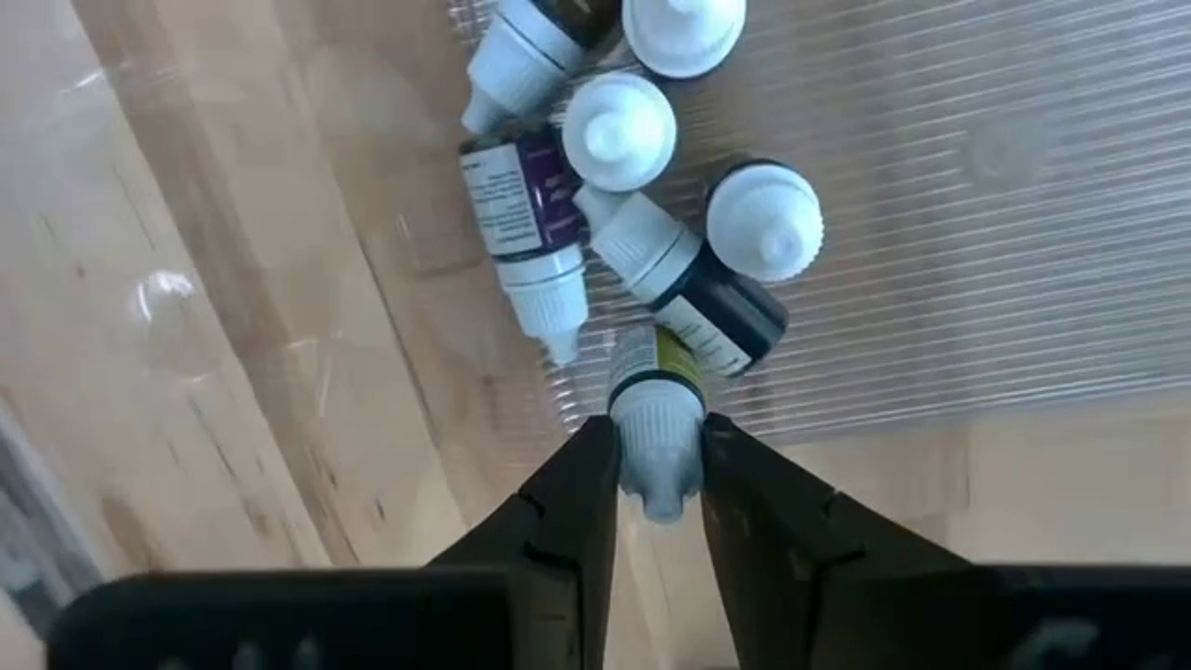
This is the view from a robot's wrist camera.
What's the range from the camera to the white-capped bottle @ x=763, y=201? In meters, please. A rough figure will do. 0.10 m or so.
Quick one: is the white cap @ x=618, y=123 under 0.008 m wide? No.
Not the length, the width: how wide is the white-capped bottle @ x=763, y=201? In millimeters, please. Somewhere near 21 mm.
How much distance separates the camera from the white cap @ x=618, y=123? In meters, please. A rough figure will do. Maybe 0.09 m.
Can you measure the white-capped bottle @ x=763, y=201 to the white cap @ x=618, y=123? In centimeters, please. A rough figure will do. ~3 cm
